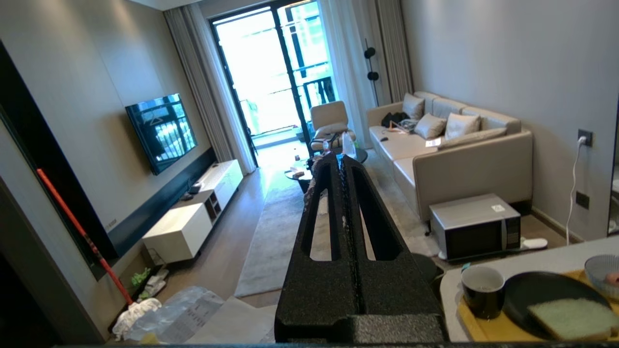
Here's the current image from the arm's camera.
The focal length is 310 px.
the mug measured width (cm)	8.5
